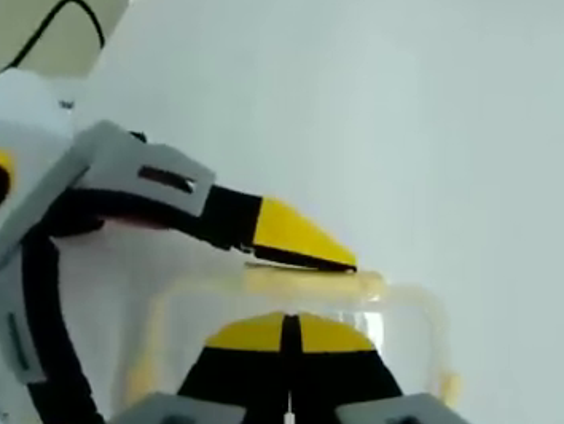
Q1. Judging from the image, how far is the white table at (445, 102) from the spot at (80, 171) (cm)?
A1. 28.1 cm

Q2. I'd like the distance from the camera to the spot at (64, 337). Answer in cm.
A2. 11.8 cm

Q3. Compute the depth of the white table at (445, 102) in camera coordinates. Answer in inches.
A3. 10.3 in

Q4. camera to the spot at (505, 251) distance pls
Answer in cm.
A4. 22.7 cm

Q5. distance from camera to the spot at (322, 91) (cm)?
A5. 24.6 cm

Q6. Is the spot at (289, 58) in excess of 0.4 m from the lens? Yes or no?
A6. no

